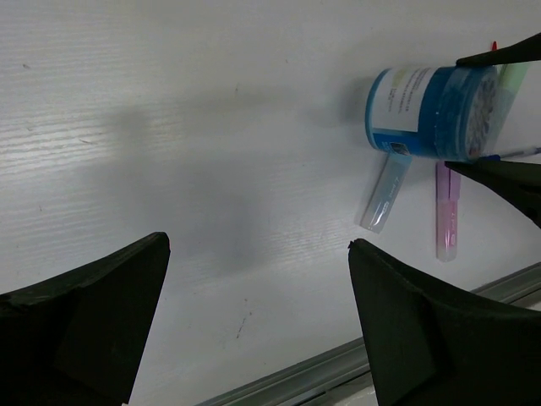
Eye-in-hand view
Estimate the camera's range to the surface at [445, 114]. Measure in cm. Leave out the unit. 21
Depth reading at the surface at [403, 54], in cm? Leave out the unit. 32
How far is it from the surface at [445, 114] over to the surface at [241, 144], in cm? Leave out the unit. 15
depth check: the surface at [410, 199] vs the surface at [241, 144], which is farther surface at [410, 199]
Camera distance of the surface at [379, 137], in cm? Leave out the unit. 25
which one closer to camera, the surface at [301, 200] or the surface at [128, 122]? surface at [128, 122]
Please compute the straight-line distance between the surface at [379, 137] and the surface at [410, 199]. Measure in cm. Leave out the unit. 14
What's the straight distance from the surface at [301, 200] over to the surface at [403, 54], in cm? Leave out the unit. 18
